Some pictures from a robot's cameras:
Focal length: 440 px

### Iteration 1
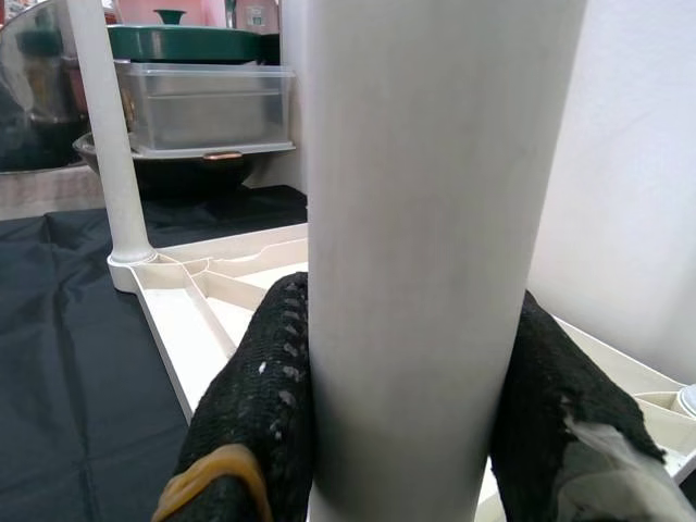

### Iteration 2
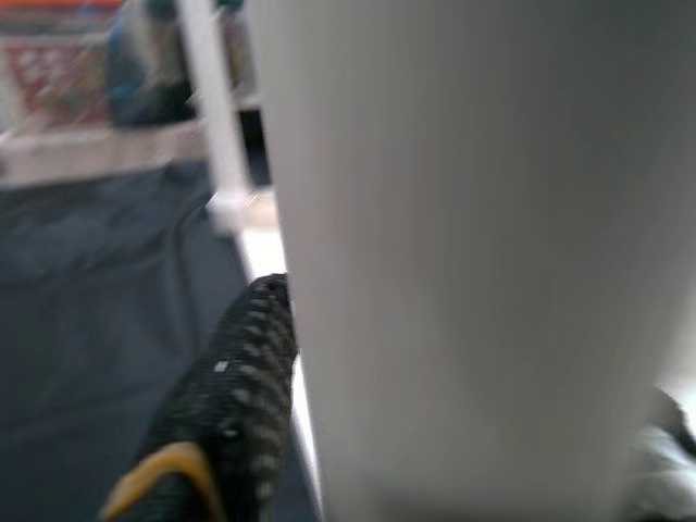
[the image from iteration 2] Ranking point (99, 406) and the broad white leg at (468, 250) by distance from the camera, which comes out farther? point (99, 406)
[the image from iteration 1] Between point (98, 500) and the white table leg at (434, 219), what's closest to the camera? the white table leg at (434, 219)
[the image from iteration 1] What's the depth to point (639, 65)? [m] approx. 0.330 meters
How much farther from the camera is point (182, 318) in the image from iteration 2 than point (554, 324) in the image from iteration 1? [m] 0.229 meters
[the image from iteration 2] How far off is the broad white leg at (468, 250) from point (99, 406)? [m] approx. 0.246 meters
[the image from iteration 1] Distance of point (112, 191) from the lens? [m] approx. 0.377 meters
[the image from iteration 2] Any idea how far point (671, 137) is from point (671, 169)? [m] approx. 0.004 meters
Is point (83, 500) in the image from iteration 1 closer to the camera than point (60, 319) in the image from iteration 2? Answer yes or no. yes
